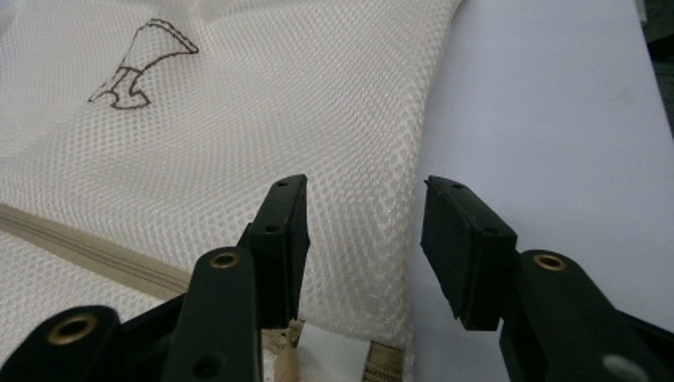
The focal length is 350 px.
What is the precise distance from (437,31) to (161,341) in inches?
6.99

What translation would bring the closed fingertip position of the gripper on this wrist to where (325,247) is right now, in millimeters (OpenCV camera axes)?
(-13, 13, 6)

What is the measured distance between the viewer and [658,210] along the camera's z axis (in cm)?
12.9

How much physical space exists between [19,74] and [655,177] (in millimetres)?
386

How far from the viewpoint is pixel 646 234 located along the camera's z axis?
125 millimetres

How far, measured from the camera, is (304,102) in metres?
0.192

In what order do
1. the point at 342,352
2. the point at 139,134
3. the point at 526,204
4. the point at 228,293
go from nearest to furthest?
the point at 228,293 < the point at 342,352 < the point at 526,204 < the point at 139,134

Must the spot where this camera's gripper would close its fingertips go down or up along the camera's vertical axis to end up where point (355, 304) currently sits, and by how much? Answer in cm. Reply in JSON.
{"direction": "down", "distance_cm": 2.6}

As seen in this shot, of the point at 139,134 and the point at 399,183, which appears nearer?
the point at 399,183

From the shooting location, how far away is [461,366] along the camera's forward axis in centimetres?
11.3

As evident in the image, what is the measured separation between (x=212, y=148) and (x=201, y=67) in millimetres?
73

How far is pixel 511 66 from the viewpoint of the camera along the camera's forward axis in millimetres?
181

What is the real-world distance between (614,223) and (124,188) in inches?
8.41

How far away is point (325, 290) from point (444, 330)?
1.85 inches

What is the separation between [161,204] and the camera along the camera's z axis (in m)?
0.158

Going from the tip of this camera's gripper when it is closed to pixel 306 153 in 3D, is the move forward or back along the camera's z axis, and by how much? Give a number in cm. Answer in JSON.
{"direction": "forward", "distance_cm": 5.7}

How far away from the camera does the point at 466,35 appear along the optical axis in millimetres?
200

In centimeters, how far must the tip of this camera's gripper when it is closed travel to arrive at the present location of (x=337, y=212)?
1.9

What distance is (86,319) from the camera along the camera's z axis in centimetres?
5.7

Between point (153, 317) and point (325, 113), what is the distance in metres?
0.139

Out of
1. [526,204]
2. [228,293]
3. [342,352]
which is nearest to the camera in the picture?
[228,293]

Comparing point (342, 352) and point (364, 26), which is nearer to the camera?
point (342, 352)

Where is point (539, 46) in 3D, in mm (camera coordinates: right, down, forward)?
(110, -77, 185)

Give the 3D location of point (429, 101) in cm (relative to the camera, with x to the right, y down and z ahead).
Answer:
(4.8, -4.6, 17.8)

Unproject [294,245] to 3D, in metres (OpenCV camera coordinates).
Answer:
(-0.009, 0.013, 0.079)

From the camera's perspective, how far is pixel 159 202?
15.9cm

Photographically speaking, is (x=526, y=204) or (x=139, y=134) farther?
(x=139, y=134)
